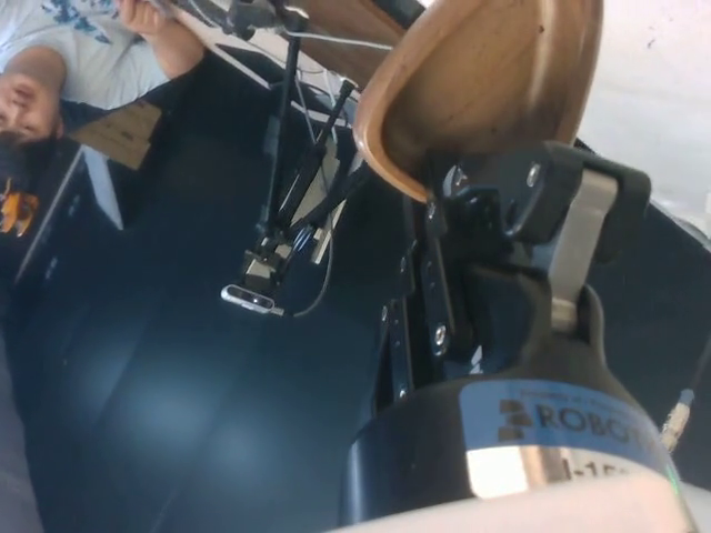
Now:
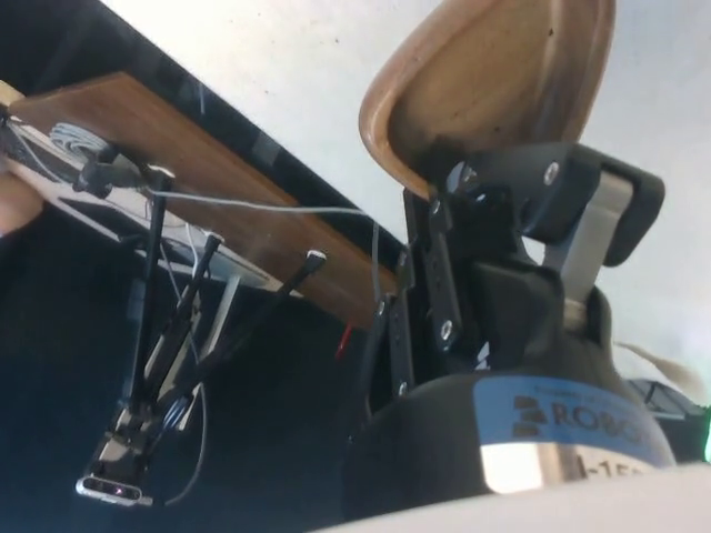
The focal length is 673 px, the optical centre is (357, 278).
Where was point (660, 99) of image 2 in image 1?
out of view
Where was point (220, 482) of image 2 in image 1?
[351, 316]
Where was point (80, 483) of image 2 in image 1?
[224, 290]
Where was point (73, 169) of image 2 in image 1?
[222, 11]
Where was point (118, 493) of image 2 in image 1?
[255, 302]
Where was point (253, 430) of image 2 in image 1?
[382, 273]
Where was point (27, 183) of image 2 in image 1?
[189, 30]
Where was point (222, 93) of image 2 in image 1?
out of view
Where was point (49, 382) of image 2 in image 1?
[213, 220]
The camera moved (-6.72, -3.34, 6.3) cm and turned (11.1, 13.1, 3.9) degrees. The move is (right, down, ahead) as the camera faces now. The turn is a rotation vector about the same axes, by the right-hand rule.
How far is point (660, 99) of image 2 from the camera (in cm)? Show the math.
Same point in image 1: out of view, so can't triangulate
Depth ≈ 35.4 cm
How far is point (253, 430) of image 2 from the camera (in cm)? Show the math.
Same point in image 1: (382, 273)
Lens distortion: small
Corrected for the turn = (382, 273) rotated by (-11.1, -13.1, -3.9) degrees = (229, 410)
Disparity in x = 229 - 253 = -24 px
Pixels from centre = 229 - 357 = -128 px
Depth = (focal length × move right - pixels from centre × move ahead) / disparity = (673 × (-6.72) - (-128) × 6.3) / (-24) = (-4522.56 - (-806.4)) / (-24) = -3716.16 / (-24) = 154.8 cm
